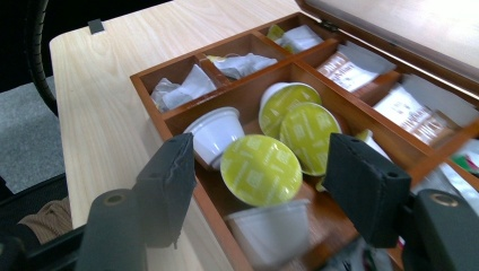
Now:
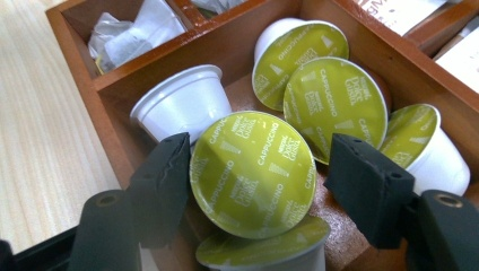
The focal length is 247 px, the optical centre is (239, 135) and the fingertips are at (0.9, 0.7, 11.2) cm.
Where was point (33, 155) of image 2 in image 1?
[99, 170]
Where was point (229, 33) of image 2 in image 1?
[245, 90]
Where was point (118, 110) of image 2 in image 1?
[172, 134]
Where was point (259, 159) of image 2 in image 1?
[264, 161]
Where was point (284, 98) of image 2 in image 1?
[280, 132]
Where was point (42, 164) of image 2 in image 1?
[105, 175]
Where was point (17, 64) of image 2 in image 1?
[90, 111]
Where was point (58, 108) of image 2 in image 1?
[118, 141]
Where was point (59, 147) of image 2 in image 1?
[118, 165]
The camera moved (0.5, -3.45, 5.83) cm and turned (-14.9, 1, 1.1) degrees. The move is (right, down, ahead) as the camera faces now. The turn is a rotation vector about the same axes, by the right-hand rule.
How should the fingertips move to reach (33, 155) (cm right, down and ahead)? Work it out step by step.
In image 1: (99, 170)
Lens distortion: small
Without the rotation = (99, 170) rotated by (14.9, -1, -1.1) degrees = (94, 108)
Shift in x = 94 - 33 = 61 px
Pixels from centre = 94 - 239 = -145 px
Depth = (focal length * move right - pixels from centre * move ahead) / shift = (247 * 0.5 - (-145) * 5.83) / 61 = (123.5 - (-845.35)) / 61 = 968.85 / 61 = 15.9 cm
Right of the camera = (x - centre x) * depth / focal length = (33 - 239) * 15.9 / 247 = -13.3 cm
Down from the camera = (y - centre y) * depth / focal length = (155 - 135) * 15.9 / 247 = 1.3 cm
From the fingertips = (right, down, depth) - fingertips = (-13.3, 1.3, 15.9) - (0.9, 0.7, 11.2) = (-14.2, 0.6, 4.7) cm
Between the fingers? no
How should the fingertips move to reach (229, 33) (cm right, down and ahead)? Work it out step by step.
In image 1: (245, 90)
Lens distortion: small
Without the rotation = (245, 90) rotated by (14.9, -1, -1.1) degrees = (239, 19)
Shift in y = 19 - 33 = -14 px
Pixels from centre = 19 - 135 = -116 px
Depth = (focal length * move down - pixels from centre * move ahead) / shift = (247 * (-3.45) - (-116) * 5.83) / (-14) = (-852.15 - (-676.28)) / (-14) = -175.87 / (-14) = 12.6 cm
Right of the camera = (x - centre x) * depth / focal length = (229 - 239) * 12.6 / 247 = -0.5 cm
Down from the camera = (y - centre y) * depth / focal length = (33 - 135) * 12.6 / 247 = -5.2 cm
From the fingertips = (right, down, depth) - fingertips = (-0.5, -5.2, 12.6) - (0.9, 0.7, 11.2) = (-1.4, -5.9, 1.4) cm
Between the fingers? no
